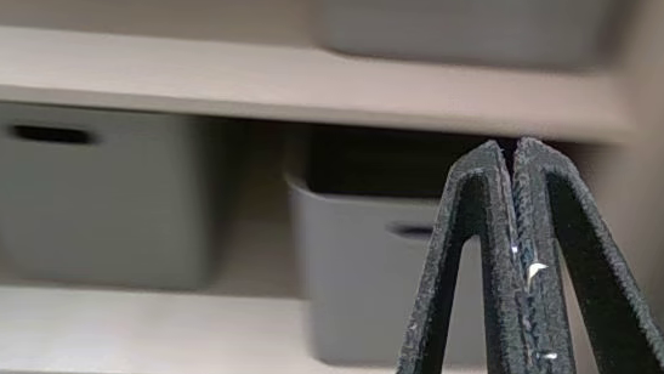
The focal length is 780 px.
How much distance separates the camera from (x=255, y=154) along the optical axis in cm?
112.3

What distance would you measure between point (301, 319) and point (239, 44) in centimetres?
41.4

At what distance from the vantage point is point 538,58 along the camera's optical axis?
60.6 centimetres

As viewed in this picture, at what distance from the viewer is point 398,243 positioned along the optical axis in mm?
716

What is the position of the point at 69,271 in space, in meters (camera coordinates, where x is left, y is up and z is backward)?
(0.296, -0.096, -0.950)

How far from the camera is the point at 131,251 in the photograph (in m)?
0.910

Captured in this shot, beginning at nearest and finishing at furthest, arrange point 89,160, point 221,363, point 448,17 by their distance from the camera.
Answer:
point 448,17 → point 89,160 → point 221,363

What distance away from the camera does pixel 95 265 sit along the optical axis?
0.938 meters

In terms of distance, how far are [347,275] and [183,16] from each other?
277mm

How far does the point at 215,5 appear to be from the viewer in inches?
26.36

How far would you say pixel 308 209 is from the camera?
2.271 feet

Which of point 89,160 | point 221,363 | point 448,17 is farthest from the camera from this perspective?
point 221,363

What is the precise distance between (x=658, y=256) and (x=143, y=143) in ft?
1.552

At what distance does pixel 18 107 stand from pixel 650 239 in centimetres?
55.1

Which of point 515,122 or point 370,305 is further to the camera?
point 370,305

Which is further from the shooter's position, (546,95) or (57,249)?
(57,249)

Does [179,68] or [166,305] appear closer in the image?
[179,68]

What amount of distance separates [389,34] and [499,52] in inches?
3.42

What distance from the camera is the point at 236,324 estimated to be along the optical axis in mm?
947

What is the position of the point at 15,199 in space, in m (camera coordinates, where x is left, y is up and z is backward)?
(0.317, -0.013, -0.850)

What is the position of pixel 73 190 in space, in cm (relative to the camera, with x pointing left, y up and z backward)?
(25.4, -0.3, -82.7)

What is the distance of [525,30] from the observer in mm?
585

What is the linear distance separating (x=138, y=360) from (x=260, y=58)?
1.444 ft
